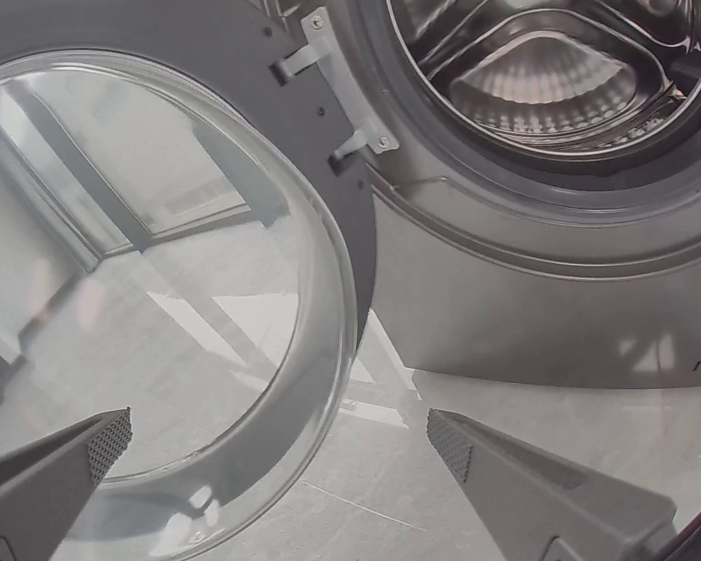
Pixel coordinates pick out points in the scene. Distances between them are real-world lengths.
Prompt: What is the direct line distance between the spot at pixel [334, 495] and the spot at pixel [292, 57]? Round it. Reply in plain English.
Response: approx 0.57 meters

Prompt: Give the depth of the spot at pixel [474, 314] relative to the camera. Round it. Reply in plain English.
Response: It's about 0.39 meters away.

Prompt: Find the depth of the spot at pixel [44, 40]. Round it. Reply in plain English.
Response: It's 0.10 meters away.

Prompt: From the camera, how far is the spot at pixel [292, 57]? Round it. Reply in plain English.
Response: 0.19 meters or so.

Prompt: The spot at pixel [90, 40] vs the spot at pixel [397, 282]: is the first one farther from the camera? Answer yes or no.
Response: No.

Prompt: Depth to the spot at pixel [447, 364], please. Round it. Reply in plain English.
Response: It's 0.51 meters away.

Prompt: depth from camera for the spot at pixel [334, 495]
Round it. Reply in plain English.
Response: Looks like 0.46 meters.

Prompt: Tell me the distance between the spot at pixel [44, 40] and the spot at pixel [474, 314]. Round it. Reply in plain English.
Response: Best guess: 0.47 meters.

